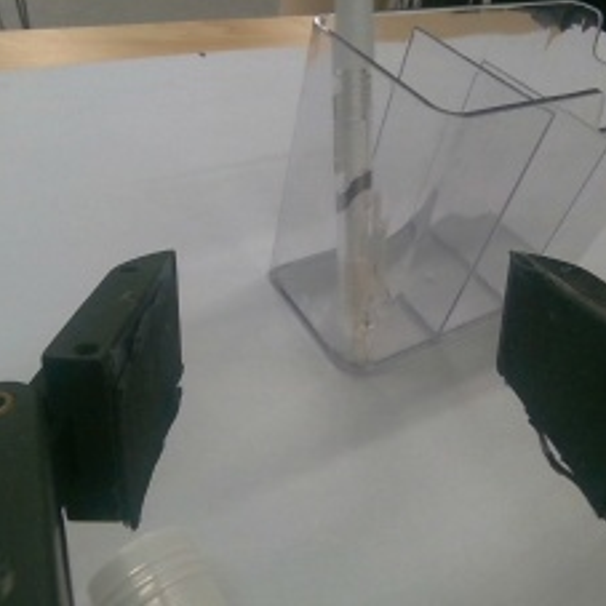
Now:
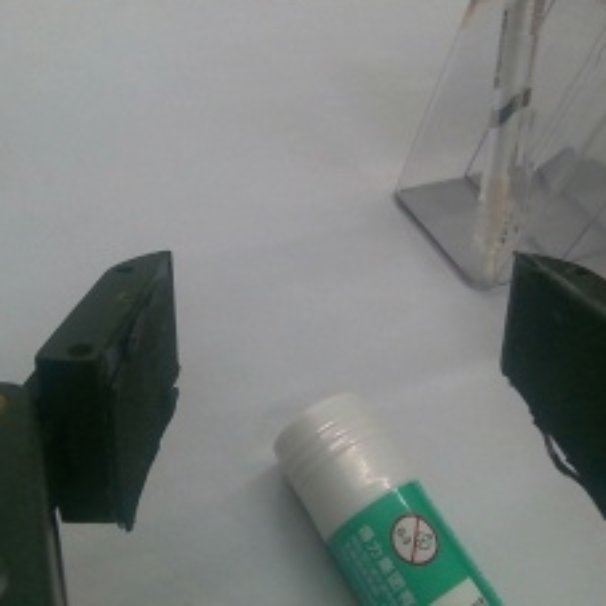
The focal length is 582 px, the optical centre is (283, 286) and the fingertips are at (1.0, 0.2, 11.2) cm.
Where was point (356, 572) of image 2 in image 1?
out of view
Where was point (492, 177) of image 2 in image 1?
[347, 260]
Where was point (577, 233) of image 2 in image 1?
[454, 295]
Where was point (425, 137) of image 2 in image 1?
[288, 216]
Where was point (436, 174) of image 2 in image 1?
[309, 247]
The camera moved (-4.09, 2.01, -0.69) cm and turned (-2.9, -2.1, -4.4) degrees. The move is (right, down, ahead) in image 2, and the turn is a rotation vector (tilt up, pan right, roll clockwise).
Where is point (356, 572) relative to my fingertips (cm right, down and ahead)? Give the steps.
Same point in image 1: out of view, so can't triangulate
Estimated depth ≈ 12.3 cm
Right of the camera = (x − centre x) × depth / focal length = (356 − 283) × 12.3 / 582 = 1.5 cm
Down from the camera = (y − centre y) × depth / focal length = (572 − 286) × 12.3 / 582 = 6.0 cm
Offset = (right, down, depth) − fingertips = (1.5, 6.0, 12.3) − (1.0, 0.2, 11.2) = (0.5, 5.8, 1.1) cm
If I closed now, would that point be between the fingertips? no
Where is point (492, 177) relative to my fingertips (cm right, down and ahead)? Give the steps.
Same point in image 1: (347, 260)
Lens distortion: small
Corrected for the turn = (347, 260) rotated by (2.9, 2.1, 4.4) degrees = (372, 236)
Parallax in x = 372 − 492 = -120 px
Pixels from centre = 372 − 283 = 89 px
Depth = (focal length × move right − pixels from centre × move ahead) / parallax = (582 × (-4.09) − 89 × (-0.69)) / (-120) = (-2380.38 − (-61.41)) / (-120) = -2318.97 / (-120) = 19.3 cm
Right of the camera = (x − centre x) × depth / focal length = (492 − 283) × 19.3 / 582 = 6.9 cm
Down from the camera = (y − centre y) × depth / focal length = (177 − 286) × 19.3 / 582 = -3.6 cm
Offset = (right, down, depth) − fingertips = (6.9, -3.6, 19.3) − (1.0, 0.2, 11.2) = (5.9, -3.8, 8.1) cm
If I closed now, would that point be between the fingertips? no
